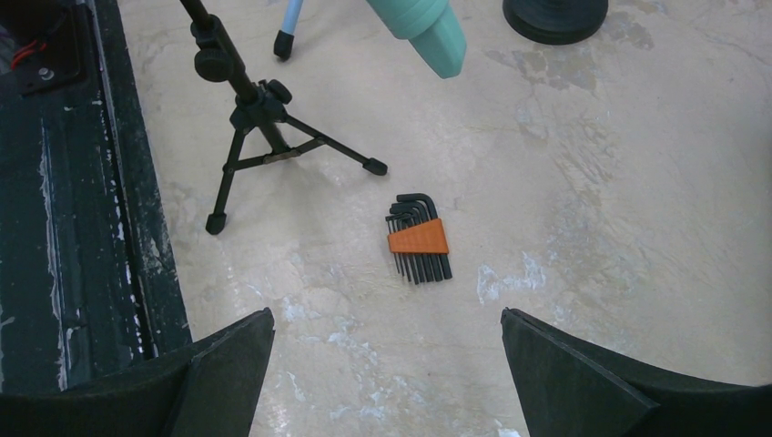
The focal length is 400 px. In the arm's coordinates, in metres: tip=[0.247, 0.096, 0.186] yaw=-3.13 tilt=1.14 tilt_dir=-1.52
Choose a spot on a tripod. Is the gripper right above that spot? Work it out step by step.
Tripod: at (264, 96)
Going straight down, the gripper lands at: (405, 357)
Error right in the image ≈ -0.102 m
Error up in the image ≈ 0.185 m
Image right, in the arm's axes = (cos(yaw), sin(yaw)) = (cos(-3.13), sin(-3.13)) = (-1.000, -0.012)
Image up, in the arm's axes = (-sin(yaw), cos(yaw)) = (0.012, -1.000)
Move = error right × image right + error up × image up = -0.102 × (-1.000, -0.012) + 0.185 × (0.012, -1.000) = (0.104, -0.184) m
Target = tip + move = (0.247, 0.096) + (0.104, -0.184) = (0.351, -0.088) m
Length of the move = √(0.104² + (-0.184)²) = 0.211 m
Lined up (within 0.02 m)? 0.211 ≥ 0.02, so no
